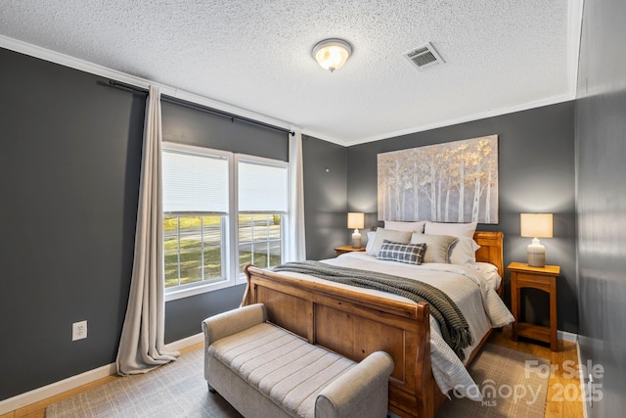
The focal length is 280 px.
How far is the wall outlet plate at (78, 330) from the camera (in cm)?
221.4
